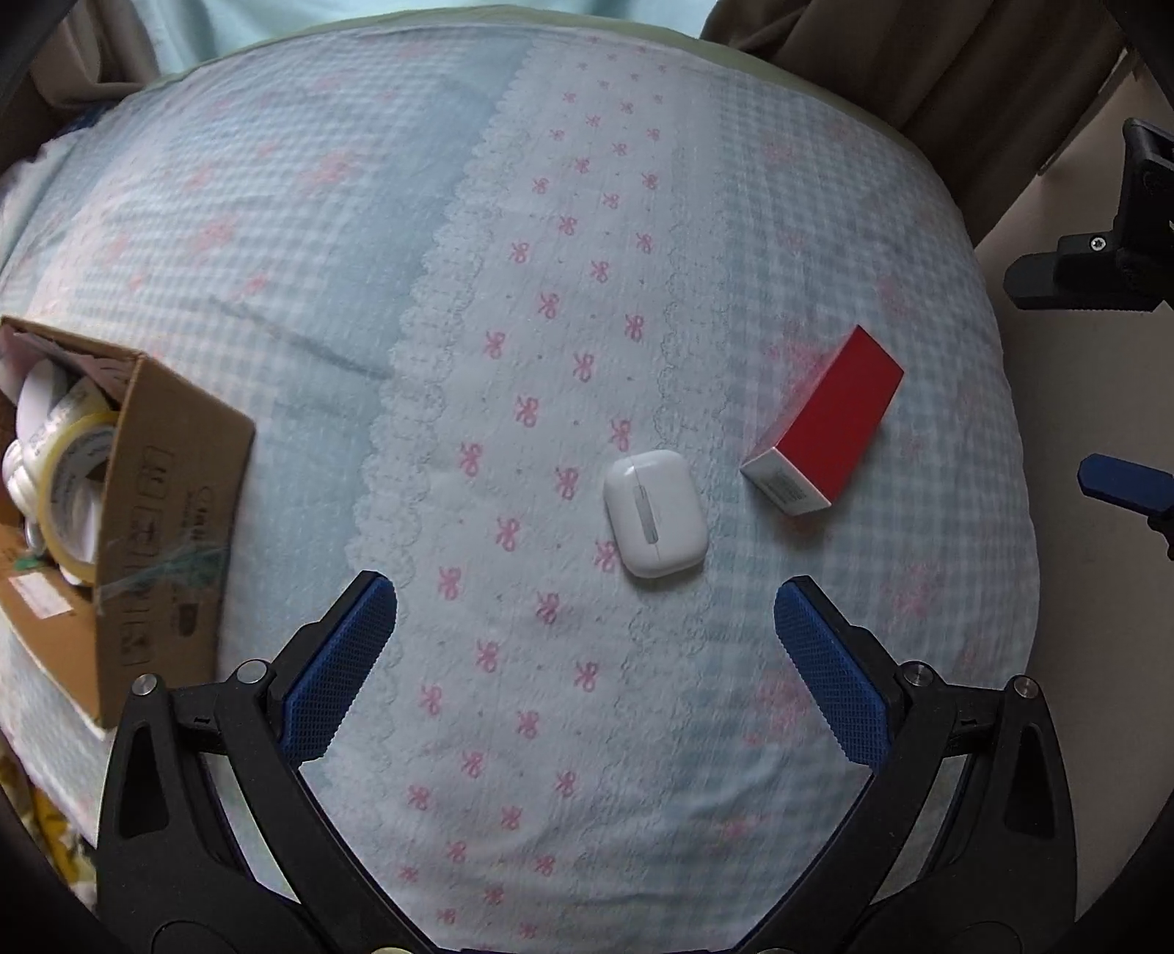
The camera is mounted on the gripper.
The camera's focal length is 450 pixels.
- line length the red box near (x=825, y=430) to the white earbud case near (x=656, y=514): 4 in
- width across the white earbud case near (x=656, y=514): 2 in
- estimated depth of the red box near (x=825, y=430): 8 in
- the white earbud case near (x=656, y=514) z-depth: 8 in
